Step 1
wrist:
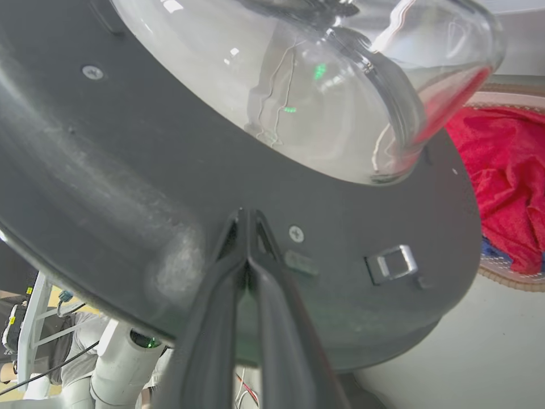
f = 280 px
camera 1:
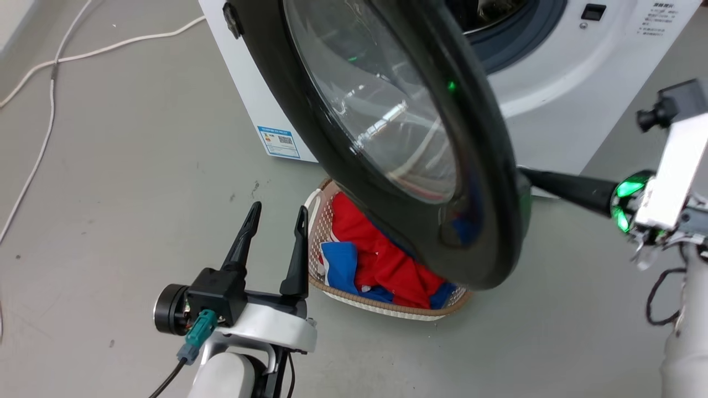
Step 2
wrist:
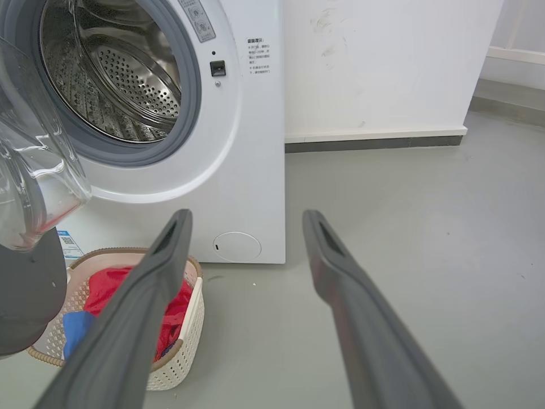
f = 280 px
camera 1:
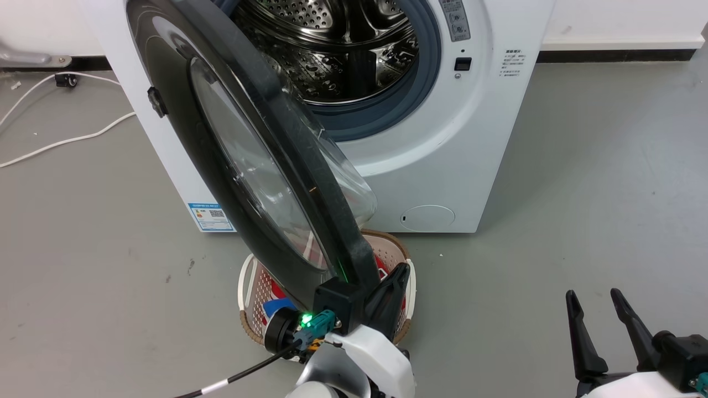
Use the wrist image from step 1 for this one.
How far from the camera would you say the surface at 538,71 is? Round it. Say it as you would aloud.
forty-three centimetres
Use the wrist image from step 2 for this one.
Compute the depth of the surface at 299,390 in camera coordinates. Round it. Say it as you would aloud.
fifty-one centimetres
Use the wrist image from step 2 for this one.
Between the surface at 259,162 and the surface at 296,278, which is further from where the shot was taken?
the surface at 296,278
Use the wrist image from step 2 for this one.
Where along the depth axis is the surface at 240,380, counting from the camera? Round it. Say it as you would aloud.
fifty-two centimetres
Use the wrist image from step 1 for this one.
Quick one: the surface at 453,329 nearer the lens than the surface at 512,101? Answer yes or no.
no
